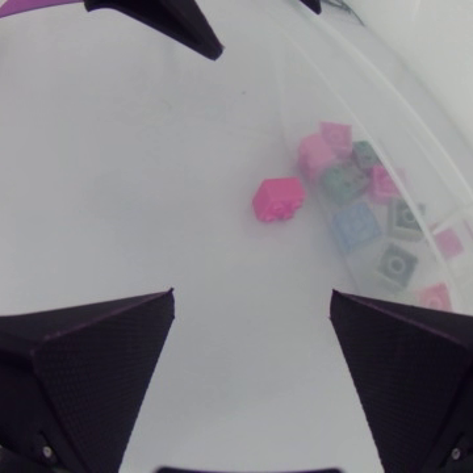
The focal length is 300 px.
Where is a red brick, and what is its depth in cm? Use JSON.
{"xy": [277, 201], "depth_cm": 22.0}
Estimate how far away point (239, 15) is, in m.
0.451
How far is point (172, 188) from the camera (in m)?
0.233
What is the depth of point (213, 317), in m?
0.193
